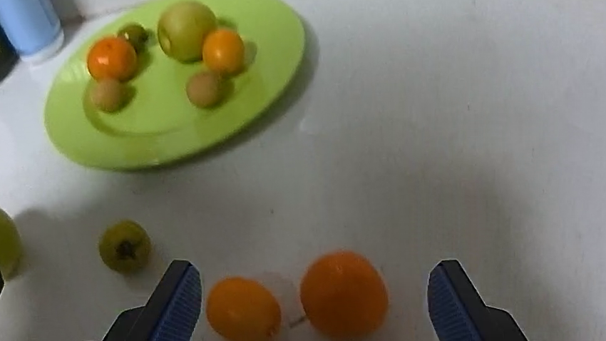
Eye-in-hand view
How wide is the small orange at (341, 287) from the gripper's point of view, in inches? Reply in plain English. The real width of the small orange at (341, 287) is roughly 1.4 in.
